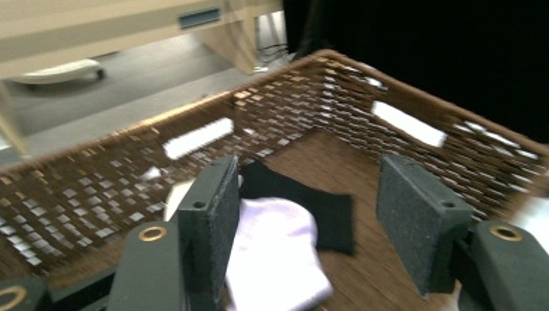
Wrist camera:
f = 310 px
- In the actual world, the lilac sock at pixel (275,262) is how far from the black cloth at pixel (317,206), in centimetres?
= 8.9
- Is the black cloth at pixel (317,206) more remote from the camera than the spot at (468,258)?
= Yes.
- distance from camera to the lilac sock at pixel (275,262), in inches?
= 10.4
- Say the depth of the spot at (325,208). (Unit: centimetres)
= 33.3
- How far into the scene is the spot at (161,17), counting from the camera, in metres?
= 1.356
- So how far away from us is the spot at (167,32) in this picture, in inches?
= 55.3
